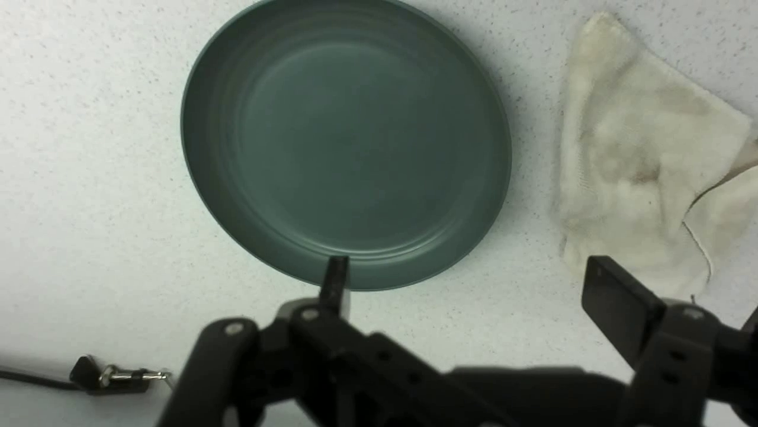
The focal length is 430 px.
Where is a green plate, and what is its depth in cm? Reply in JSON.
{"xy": [346, 138], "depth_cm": 35.2}
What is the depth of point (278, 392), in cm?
11.5
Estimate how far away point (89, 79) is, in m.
0.356
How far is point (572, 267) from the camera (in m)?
0.390
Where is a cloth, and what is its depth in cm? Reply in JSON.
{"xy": [659, 184], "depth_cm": 33.1}
